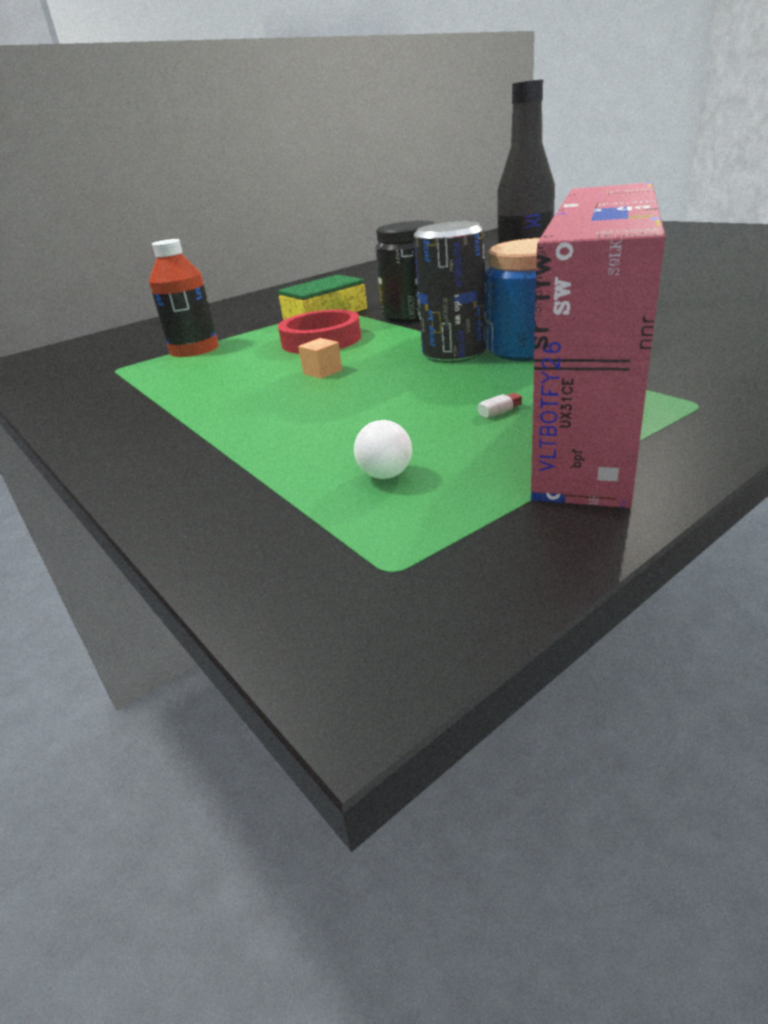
How far away does the sponge at (324,296) sit from the point where this was shot (mm)?
Around 793 millimetres.
So how far away from us is the can at (451,290) in this picture (mm)?
Around 583 millimetres.
In terms of distance to the camera, which is greater: the box at (594,343) or point (546,689)?
Point (546,689).
